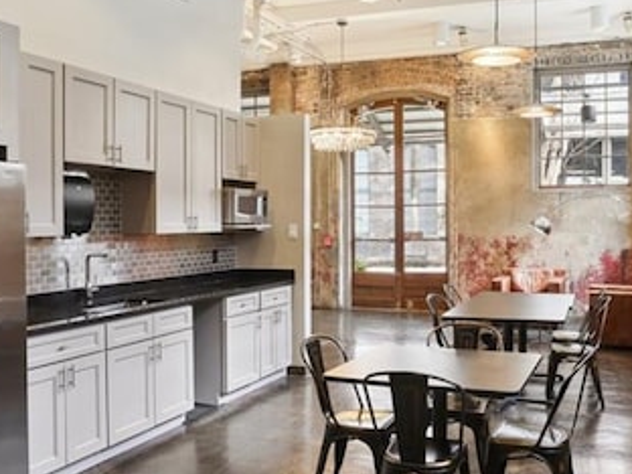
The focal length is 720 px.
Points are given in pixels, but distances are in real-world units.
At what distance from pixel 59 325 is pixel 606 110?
338 inches

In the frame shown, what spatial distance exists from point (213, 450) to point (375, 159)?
7.46 meters

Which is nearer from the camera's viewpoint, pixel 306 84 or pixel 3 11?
pixel 3 11

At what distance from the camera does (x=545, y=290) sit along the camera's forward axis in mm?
9344

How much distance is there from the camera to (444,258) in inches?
440

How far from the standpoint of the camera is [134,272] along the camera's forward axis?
598cm

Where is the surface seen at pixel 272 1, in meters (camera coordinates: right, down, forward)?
(-0.50, -2.80, 8.51)

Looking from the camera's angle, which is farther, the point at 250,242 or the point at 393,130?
the point at 393,130

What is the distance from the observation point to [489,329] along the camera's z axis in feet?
15.4

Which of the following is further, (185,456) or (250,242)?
(250,242)

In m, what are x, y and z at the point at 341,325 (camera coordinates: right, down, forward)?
(0.37, 1.23, 10.06)

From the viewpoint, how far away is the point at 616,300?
7960 millimetres

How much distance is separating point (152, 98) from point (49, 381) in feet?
7.64

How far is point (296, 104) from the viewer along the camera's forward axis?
38.7 feet

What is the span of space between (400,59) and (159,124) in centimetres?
642

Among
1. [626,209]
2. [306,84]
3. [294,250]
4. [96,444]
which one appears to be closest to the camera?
[96,444]

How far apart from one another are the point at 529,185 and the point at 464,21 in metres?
2.68

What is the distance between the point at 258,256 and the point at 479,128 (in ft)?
16.1

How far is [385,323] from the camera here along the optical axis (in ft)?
33.2

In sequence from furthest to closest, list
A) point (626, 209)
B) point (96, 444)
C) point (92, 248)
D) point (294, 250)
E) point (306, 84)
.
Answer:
point (306, 84) > point (626, 209) > point (294, 250) > point (92, 248) > point (96, 444)

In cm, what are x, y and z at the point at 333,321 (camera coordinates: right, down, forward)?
(26, 121, 1041)

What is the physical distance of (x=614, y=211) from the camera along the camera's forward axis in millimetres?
10014

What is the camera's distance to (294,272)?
7.13 meters
